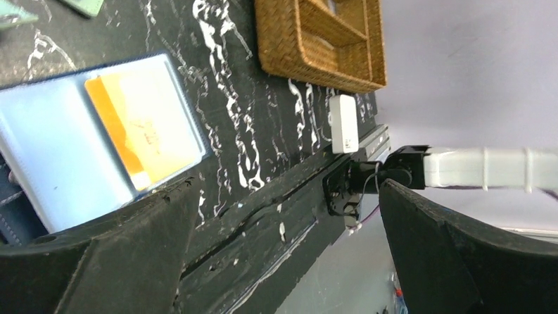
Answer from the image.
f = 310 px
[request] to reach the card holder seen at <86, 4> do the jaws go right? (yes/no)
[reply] no
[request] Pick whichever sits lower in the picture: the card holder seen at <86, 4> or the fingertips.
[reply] the fingertips
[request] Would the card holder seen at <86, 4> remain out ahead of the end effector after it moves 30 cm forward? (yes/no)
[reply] no
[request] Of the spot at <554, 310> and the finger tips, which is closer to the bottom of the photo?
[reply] the spot at <554, 310>
